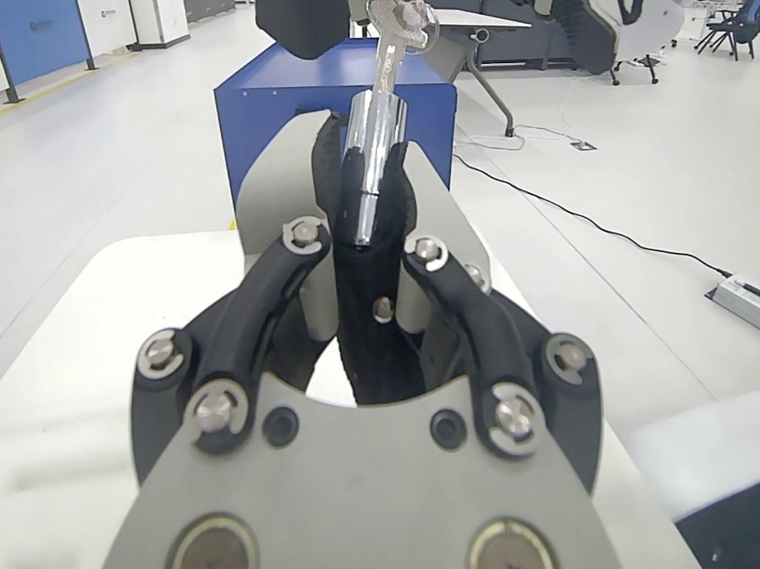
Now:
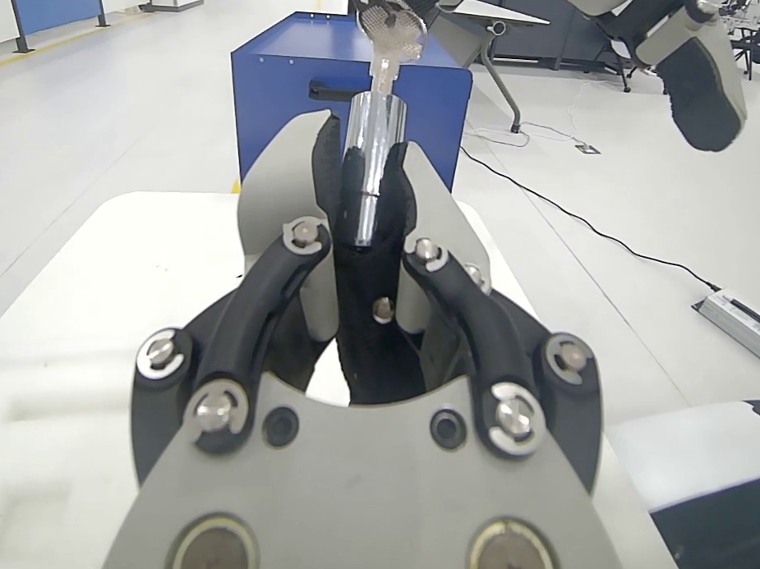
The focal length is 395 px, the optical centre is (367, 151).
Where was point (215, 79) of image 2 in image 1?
[204, 114]
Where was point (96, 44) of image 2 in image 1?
[86, 88]
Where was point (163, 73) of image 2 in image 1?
[154, 110]
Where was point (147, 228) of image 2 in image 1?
[142, 275]
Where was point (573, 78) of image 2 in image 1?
[562, 76]
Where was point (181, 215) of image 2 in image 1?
[177, 258]
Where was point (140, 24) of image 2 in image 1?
[129, 64]
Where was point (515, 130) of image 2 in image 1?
[509, 134]
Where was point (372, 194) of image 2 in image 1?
moved
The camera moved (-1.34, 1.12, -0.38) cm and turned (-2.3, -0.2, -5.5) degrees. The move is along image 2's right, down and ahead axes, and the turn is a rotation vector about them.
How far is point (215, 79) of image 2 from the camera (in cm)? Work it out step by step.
Same point in image 1: (204, 114)
Lens distortion: small
Without the rotation = (204, 114) rotated by (2.3, 0.2, 5.5) degrees = (210, 83)
Shift in x = 210 - 215 = -5 px, too small to triangulate
Estimated depth ≈ 311.4 cm
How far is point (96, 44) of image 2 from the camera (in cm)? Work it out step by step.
Same point in image 1: (86, 88)
Lens distortion: too large to triangulate
Estimated depth ≈ 386.5 cm
